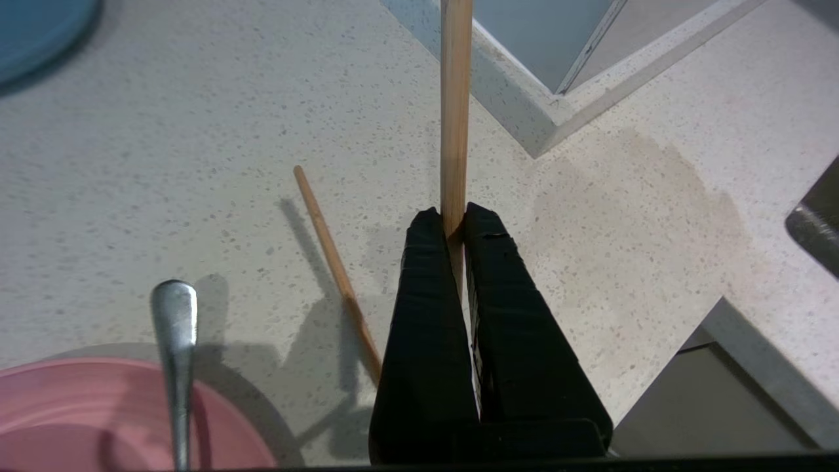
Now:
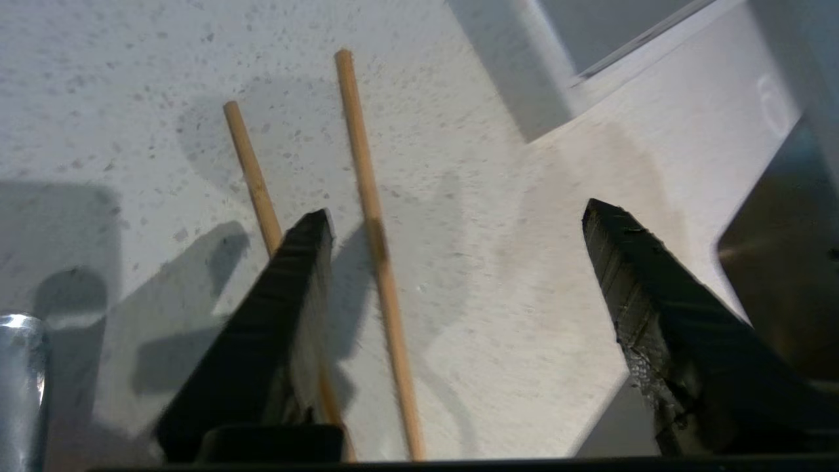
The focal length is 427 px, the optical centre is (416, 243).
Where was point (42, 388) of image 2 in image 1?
[194, 343]
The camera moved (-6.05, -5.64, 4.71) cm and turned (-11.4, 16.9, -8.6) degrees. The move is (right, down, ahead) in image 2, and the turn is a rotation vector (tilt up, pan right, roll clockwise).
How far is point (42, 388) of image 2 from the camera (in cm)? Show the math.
In image 1: (194, 343)
Lens distortion: small
With the camera's turn undone = (194, 343) rotated by (11.4, -16.9, 8.6) degrees = (-3, 217)
Parallax in y = 217 - 388 = -171 px
Pixels from centre = 217 - 243 = -26 px
Depth = (focal length * move down - pixels from centre * move ahead) / parallax = (427 * (-5.64) - (-26) * 4.71) / (-171) = (-2408.28 - (-122.46)) / (-171) = -2285.82 / (-171) = 13.4 cm
